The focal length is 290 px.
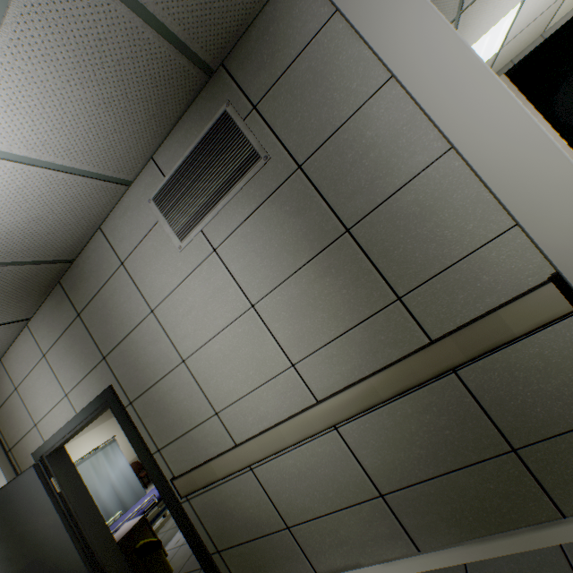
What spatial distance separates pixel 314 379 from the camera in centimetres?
188

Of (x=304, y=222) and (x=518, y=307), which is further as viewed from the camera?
(x=304, y=222)

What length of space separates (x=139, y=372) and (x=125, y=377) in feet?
0.63

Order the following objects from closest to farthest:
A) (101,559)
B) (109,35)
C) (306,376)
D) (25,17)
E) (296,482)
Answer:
(25,17)
(109,35)
(306,376)
(296,482)
(101,559)

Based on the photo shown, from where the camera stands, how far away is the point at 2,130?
142 centimetres

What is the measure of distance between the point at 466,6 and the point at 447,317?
3.44m

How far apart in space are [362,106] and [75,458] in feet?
39.1

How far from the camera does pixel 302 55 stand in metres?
1.64

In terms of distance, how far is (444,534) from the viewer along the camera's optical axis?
1.70 m

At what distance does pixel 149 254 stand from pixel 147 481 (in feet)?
36.3

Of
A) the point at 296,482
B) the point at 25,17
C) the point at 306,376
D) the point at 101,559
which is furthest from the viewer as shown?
the point at 101,559

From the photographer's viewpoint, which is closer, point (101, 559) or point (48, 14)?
point (48, 14)

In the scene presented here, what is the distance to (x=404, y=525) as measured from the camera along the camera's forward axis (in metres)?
1.79

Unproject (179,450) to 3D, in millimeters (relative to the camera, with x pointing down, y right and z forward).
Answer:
(1409, -918, 2457)

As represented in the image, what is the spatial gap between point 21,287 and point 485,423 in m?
3.59

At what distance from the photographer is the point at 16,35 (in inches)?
45.9

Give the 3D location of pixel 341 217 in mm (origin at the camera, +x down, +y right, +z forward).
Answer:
(-407, 323, 1681)

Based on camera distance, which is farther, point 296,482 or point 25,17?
point 296,482

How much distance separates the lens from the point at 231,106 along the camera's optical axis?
184cm

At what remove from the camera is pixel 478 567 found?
1.60m

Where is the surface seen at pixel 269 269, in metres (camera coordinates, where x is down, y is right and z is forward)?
(-0.12, -0.11, 1.90)

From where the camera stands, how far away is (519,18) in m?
3.83

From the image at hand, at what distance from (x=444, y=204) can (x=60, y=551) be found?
16.3ft
